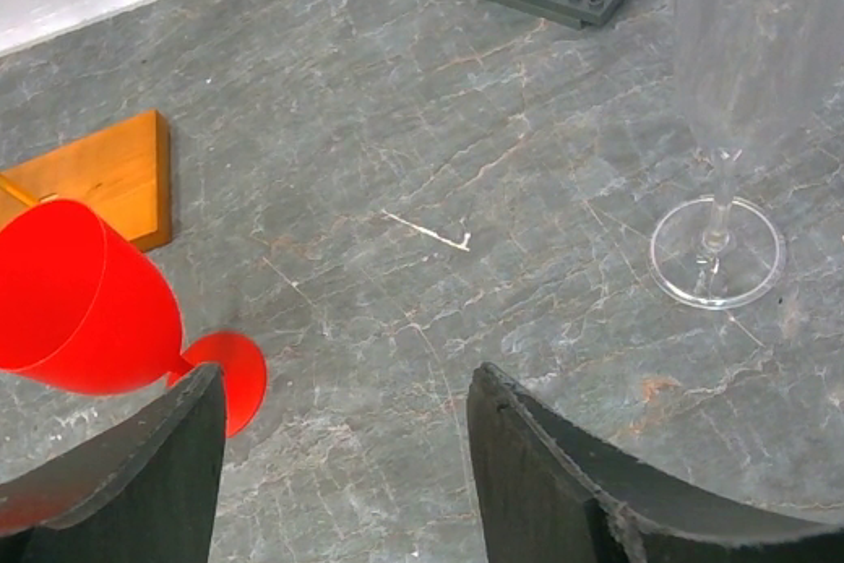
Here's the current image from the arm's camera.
How far is the red goblet at 96,348 displaced sideways from the gripper fingers in inches? Reply in plain English. It's 4.4 inches to the left.
